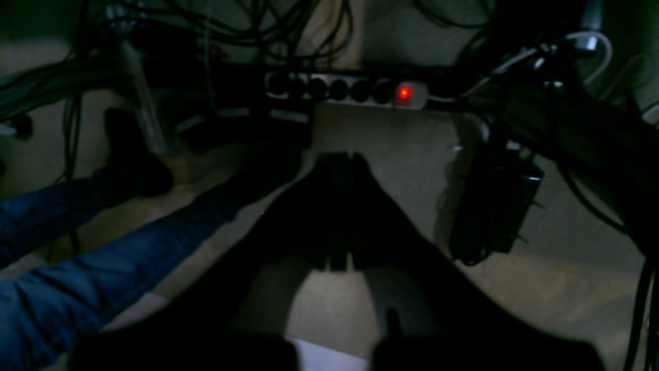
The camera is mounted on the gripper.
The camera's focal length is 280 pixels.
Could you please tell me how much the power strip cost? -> Sorry, the photo can't tell its price.
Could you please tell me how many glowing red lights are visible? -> One glowing red light.
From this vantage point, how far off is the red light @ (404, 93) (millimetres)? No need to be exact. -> 478 millimetres
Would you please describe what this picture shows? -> It is a dim view of a floor with a power strip, many dark cables, a dark box-like object and someone's legs in blue trousers, with a dark gripper shape in the foreground.
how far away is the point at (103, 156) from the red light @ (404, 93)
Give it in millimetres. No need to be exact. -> 911 millimetres
